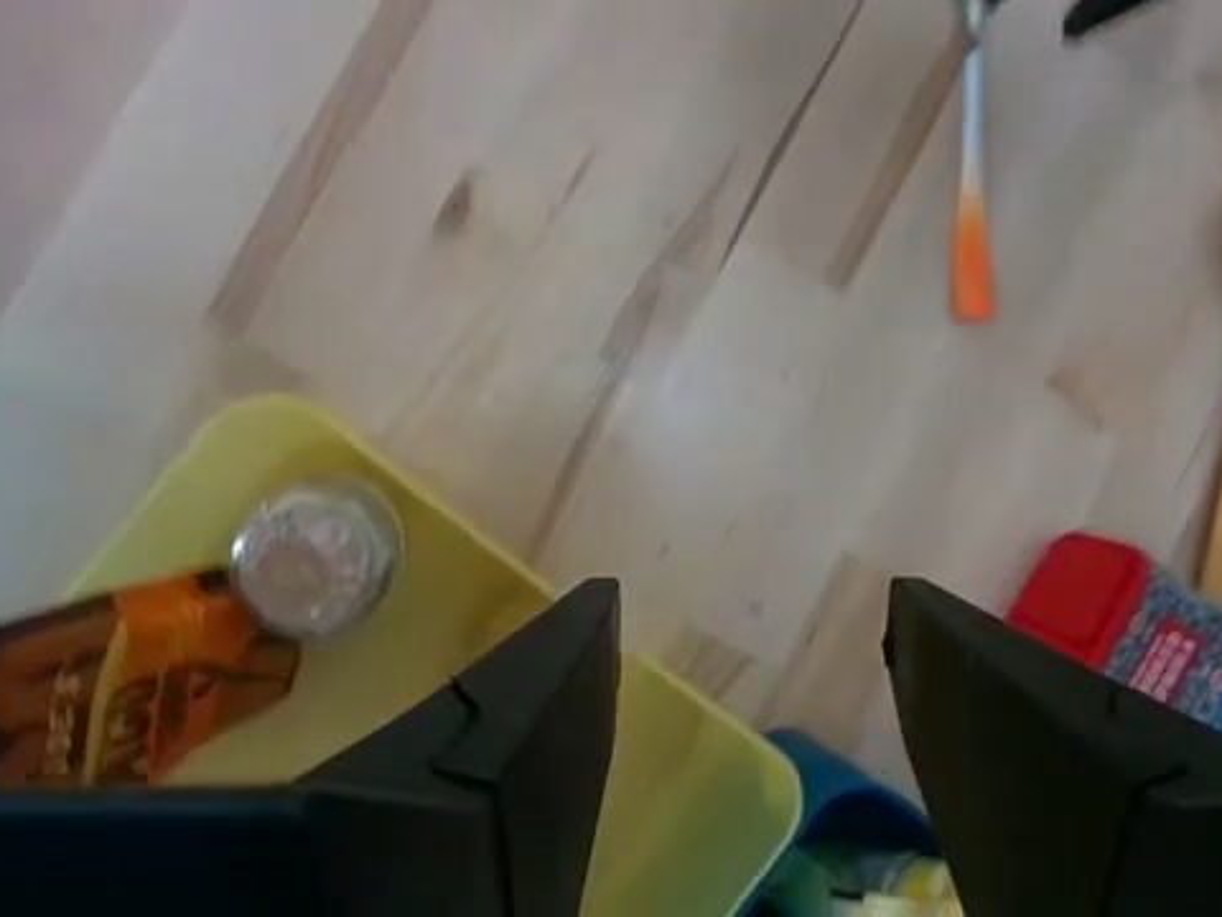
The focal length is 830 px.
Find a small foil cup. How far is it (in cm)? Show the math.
Location: (314, 554)
Opposite edges: (255, 610), (381, 495)
Span in pixels = sqrt((381 - 255)^2 + (610 - 495)^2) = 171 px
Physical span: about 4.0 cm
Depth = focal length * physical span / span in pixels = 830 * 4.0 / 171 = 19.4 cm
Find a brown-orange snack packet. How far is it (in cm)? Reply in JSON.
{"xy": [105, 673], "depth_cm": 16.7}
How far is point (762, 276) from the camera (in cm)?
28.5
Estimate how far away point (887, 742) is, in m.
0.311
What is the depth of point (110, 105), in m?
0.234
